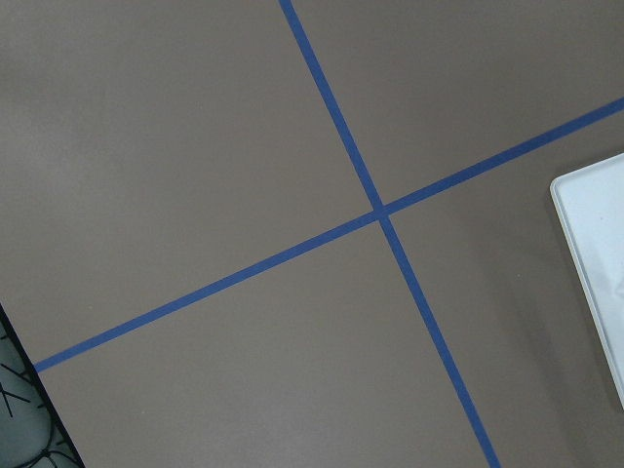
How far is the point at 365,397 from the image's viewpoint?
44.9cm

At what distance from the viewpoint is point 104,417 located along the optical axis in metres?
0.479

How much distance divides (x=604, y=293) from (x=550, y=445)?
0.155 meters

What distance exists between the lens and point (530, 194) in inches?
16.25

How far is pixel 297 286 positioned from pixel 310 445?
164 mm

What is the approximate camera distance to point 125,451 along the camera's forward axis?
481 millimetres

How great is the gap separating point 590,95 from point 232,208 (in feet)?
1.116

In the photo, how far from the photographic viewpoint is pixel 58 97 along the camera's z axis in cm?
44.7

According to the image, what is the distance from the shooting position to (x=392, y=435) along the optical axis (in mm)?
450

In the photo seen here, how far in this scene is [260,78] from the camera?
0.425 meters

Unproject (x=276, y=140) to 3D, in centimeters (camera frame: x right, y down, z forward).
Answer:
(-3.4, -9.1, 43.0)

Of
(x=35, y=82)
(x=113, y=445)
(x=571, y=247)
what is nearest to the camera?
(x=571, y=247)

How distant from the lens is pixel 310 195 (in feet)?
1.420

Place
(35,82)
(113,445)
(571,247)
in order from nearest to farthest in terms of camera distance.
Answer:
(571,247) < (35,82) < (113,445)

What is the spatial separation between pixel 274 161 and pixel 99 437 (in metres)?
0.347

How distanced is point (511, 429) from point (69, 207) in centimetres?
48.9

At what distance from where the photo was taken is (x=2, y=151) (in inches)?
18.05

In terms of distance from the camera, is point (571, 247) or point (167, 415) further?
point (167, 415)

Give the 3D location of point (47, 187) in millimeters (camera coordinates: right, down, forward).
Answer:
(-268, -50, 458)

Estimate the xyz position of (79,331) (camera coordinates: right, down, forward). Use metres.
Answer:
(-0.242, 0.098, 0.471)

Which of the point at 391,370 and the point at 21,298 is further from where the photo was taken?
the point at 21,298

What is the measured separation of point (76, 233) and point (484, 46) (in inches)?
16.92
